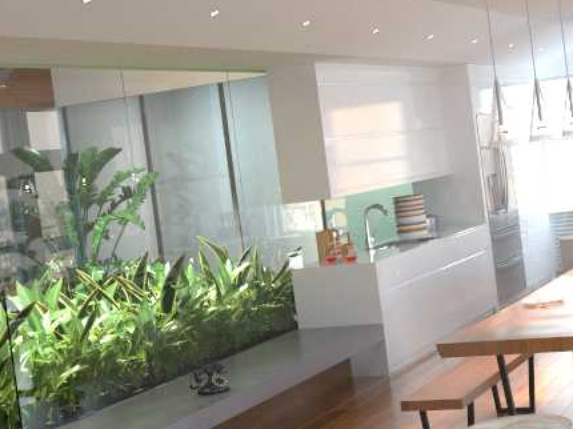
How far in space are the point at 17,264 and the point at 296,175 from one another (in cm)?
281

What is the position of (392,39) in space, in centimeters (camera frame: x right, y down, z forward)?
(74, -123, 827)

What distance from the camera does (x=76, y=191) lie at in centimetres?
664

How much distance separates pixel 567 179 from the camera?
12859 mm

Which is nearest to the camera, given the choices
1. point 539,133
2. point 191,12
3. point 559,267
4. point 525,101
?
point 191,12

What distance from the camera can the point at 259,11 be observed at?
6309mm

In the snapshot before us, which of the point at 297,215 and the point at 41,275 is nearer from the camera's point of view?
the point at 41,275

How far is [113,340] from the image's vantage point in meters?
6.81

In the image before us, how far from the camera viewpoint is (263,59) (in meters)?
7.71

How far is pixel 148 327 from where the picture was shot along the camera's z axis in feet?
23.3

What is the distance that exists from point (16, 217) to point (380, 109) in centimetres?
388

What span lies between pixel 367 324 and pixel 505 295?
278 centimetres

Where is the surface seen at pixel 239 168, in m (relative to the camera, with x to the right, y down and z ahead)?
(-0.32, -0.32, 8.17)

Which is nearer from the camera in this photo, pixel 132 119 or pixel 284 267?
pixel 132 119

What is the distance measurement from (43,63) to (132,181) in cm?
96

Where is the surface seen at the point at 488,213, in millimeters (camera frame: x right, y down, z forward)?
(1824, -3, 10594)

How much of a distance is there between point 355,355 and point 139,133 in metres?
2.39

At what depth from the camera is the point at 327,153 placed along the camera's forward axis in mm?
8461

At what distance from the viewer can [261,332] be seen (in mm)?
8240

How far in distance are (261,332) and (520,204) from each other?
4189mm

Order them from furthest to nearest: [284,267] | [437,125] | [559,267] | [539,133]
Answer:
[559,267] > [437,125] > [284,267] > [539,133]

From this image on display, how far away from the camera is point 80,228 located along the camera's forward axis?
6642 mm

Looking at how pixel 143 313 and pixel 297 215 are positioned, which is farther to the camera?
pixel 297 215
